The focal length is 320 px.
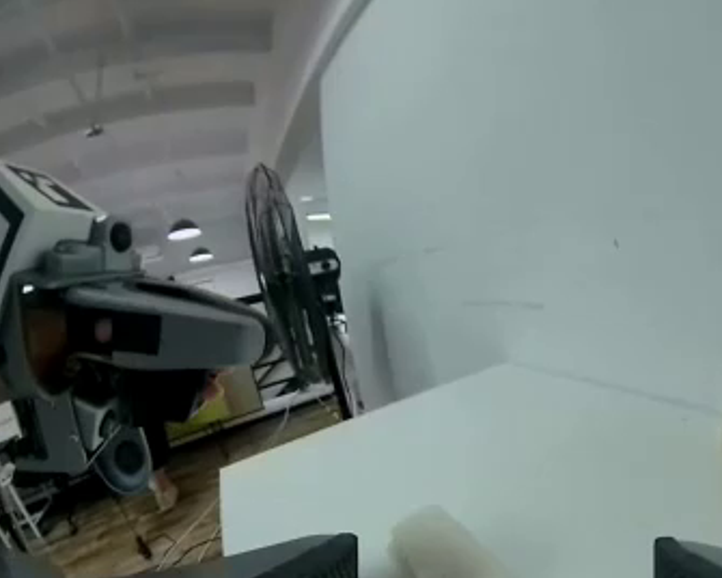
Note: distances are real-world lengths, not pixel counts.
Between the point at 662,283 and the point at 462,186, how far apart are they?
543 mm

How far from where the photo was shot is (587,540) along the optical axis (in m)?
0.178

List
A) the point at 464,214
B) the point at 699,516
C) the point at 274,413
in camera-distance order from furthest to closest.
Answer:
the point at 274,413 → the point at 464,214 → the point at 699,516

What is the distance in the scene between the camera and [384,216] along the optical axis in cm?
124.9

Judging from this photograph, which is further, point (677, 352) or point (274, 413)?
point (274, 413)

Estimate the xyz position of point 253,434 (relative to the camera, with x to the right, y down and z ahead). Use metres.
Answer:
(-1.014, 1.208, 2.834)

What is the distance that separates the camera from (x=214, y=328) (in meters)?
0.171

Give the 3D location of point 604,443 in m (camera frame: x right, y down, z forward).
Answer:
(0.299, 0.189, 0.299)

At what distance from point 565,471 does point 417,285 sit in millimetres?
830

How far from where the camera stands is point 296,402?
10.749 ft

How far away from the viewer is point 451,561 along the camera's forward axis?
0.192 m

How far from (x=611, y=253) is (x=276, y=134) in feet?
9.895

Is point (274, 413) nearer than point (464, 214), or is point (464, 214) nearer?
point (464, 214)

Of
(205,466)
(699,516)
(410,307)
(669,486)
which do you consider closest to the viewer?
(699,516)

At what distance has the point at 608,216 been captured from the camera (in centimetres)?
43.6

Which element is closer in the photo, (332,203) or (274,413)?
(332,203)

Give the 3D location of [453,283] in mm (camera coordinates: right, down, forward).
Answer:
(244, -20, 877)

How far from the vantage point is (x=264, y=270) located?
4.289 ft

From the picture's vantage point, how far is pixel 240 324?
17.7 cm

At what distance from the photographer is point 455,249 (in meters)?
0.853

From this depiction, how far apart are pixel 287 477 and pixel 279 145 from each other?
292.2 cm

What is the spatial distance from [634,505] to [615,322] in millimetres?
334

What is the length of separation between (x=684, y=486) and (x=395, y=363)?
118.2cm
